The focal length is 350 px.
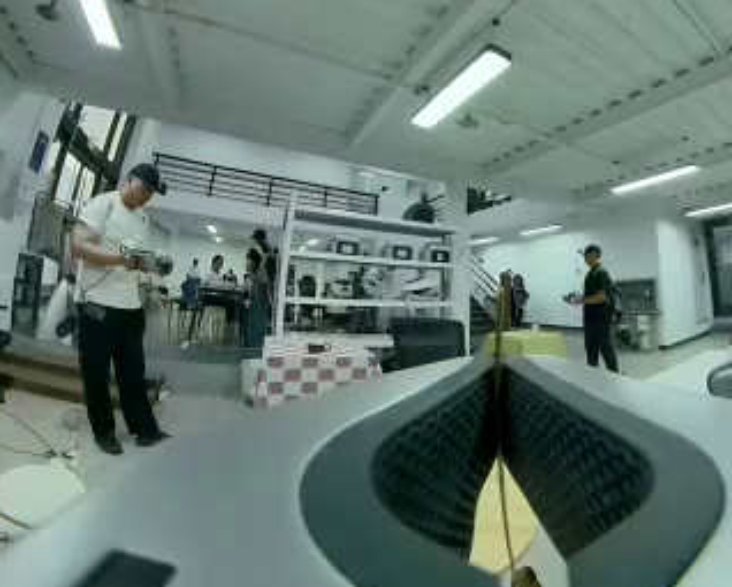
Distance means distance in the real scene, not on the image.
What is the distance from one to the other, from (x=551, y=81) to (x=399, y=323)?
2.383 metres

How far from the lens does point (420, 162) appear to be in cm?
440.2

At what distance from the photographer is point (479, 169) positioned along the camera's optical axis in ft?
14.677

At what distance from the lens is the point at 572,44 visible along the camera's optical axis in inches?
69.75

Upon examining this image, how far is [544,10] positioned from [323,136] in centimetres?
296.8

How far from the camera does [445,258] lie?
13.553 ft

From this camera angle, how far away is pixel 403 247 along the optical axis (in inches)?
152.26

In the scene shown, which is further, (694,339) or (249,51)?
(694,339)

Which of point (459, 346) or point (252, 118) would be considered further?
point (252, 118)

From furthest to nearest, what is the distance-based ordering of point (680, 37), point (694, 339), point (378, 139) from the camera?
point (694, 339), point (378, 139), point (680, 37)

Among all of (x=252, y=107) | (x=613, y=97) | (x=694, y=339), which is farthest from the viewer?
(x=694, y=339)

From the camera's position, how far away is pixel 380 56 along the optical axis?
7.890 ft

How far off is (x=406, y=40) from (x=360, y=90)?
92.6 cm

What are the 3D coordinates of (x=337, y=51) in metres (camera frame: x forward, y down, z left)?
(2.436, -1.882, 0.357)

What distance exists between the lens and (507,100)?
8.982 ft

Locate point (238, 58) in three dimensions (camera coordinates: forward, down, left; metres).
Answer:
(2.706, -1.928, 1.270)

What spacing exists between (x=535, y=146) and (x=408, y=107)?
5.544ft

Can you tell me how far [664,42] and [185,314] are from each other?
276.97 inches

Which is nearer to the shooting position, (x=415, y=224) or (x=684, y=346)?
(x=415, y=224)

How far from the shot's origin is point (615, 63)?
5.941ft

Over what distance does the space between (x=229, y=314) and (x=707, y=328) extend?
818.1 cm

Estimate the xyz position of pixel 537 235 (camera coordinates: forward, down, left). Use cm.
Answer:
(576.7, -95.8, -308.4)

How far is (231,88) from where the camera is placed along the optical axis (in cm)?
325.1
